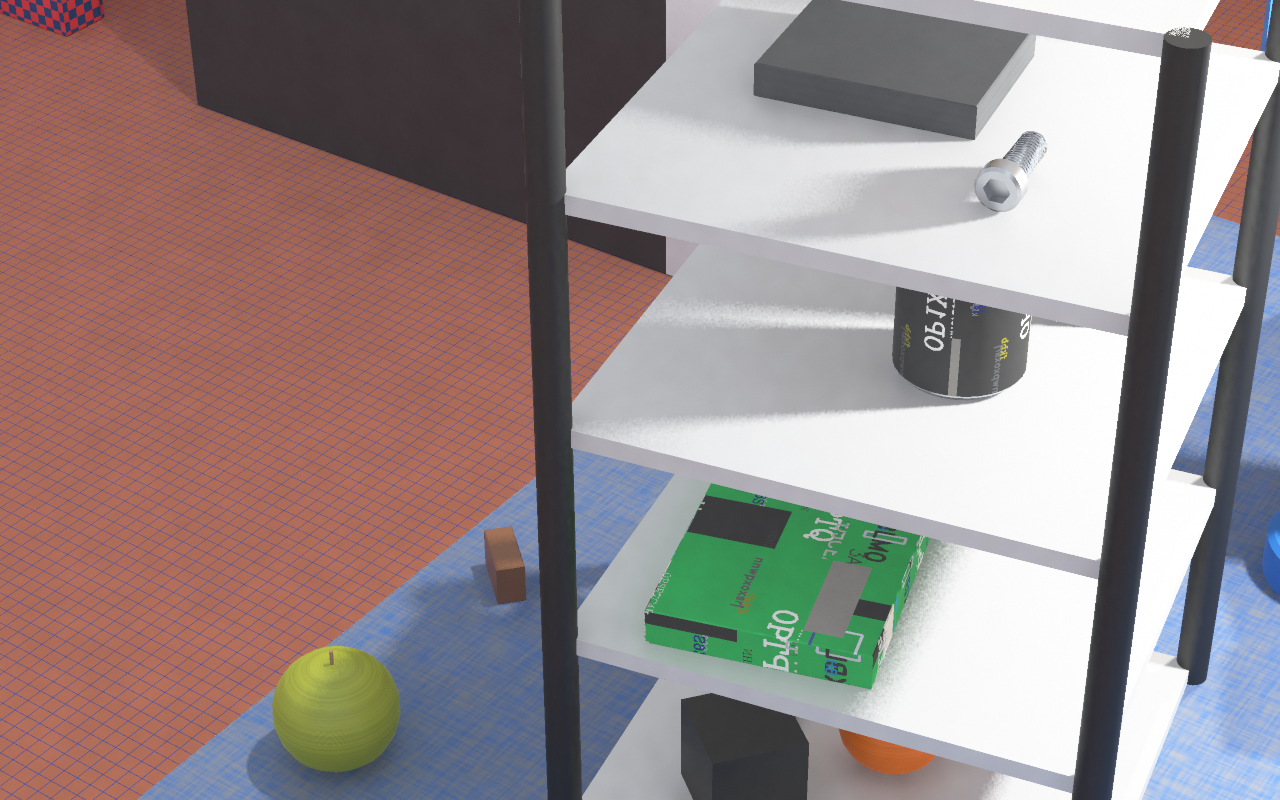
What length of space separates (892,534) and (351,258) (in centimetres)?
191.3

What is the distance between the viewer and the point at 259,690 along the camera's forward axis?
2.615 m

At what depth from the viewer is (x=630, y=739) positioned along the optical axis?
5.239ft

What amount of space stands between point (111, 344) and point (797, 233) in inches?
79.90

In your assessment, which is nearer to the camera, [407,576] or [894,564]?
[894,564]

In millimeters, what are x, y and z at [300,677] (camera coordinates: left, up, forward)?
(207, -169, 1561)

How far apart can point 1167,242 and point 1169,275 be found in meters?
0.018

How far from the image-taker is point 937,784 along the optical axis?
61.48 inches

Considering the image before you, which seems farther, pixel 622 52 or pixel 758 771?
pixel 622 52

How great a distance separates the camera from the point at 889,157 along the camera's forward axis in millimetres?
1317

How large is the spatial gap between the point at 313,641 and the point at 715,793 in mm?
1237

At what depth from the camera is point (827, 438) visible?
1.362 metres

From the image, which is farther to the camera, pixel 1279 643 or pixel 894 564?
pixel 1279 643

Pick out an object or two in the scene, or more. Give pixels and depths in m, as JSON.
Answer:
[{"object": "block", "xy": [505, 565], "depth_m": 1.711}]

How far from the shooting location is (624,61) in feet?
10.298

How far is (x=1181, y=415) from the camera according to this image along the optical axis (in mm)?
1377

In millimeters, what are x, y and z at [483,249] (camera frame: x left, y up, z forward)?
(203, 196, 3330)

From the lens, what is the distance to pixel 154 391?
306.4 cm
